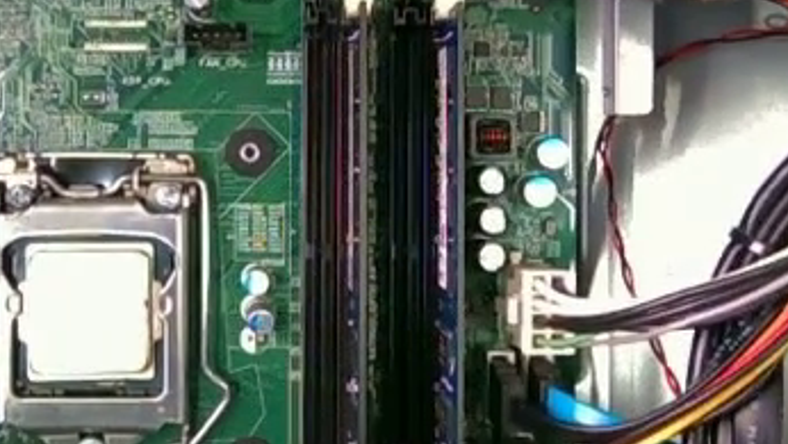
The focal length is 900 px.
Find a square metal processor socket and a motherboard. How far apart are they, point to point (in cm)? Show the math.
Square metal processor socket: at (85, 324), depth ≈ 21.5 cm
Motherboard: at (26, 272), depth ≈ 21.6 cm
Gap in the image plane ≈ 1.9 cm
Depth gap = 21.6 − 21.5 = 0.1 cm
Distance = √(gap in the image plane² + depth gap²) = √(1.9² + 0.1²) = 1.9 cm
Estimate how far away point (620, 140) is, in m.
0.238
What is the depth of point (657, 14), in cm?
24.0
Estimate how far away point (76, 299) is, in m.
0.215
